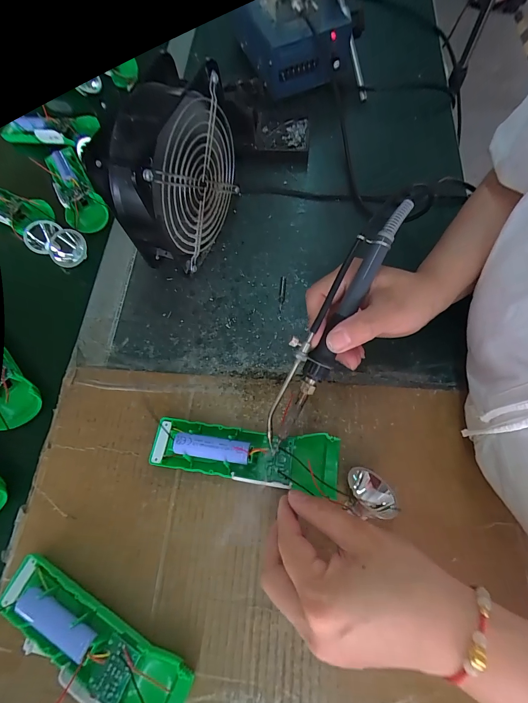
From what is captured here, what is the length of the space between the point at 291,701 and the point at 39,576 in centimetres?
20.6

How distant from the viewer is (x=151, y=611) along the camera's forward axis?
25.3 cm

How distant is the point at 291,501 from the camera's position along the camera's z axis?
0.743 feet

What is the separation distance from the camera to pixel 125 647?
225mm

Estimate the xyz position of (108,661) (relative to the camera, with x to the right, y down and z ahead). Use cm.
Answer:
(-10.5, 21.1, 22.0)

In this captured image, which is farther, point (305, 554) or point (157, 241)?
point (157, 241)

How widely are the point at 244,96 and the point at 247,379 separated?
0.906ft

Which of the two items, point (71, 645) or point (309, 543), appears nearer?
point (309, 543)

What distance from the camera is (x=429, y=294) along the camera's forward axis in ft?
0.817

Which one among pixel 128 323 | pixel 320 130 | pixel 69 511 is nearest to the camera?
pixel 69 511

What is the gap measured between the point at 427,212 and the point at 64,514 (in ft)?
1.573

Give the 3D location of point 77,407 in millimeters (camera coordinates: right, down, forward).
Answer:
(-177, 53, 308)

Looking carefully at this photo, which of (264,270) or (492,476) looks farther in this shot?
(264,270)

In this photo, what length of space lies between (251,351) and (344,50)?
38.9 centimetres

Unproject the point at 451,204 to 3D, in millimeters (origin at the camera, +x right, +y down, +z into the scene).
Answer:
(218, -171, 377)

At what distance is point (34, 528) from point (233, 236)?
0.337 metres

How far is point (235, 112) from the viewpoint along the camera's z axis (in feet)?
1.082

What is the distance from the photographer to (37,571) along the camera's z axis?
250mm

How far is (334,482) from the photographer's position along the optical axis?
26.4 centimetres

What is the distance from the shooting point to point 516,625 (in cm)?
15.8

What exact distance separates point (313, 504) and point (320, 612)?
0.064 m

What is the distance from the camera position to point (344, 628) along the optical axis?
16.2 cm

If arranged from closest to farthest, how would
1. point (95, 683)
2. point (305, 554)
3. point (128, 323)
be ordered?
1. point (305, 554)
2. point (95, 683)
3. point (128, 323)
